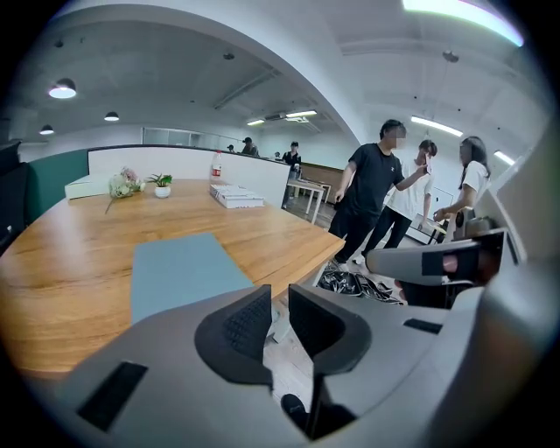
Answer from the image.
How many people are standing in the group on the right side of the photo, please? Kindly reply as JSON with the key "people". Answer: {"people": 3}
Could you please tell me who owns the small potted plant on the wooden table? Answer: I'm sorry, but the photo can't show who owns the plant.
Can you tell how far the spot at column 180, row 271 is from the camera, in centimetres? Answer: 16.2 centimetres
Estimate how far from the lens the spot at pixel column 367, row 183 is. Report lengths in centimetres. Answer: 92.3 centimetres
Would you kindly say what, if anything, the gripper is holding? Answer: The gripper doesn't appear to be holding anything.
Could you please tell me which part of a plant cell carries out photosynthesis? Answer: The chloroplast.
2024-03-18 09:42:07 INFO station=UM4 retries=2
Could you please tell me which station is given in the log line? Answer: The station given in the log line is UM4.
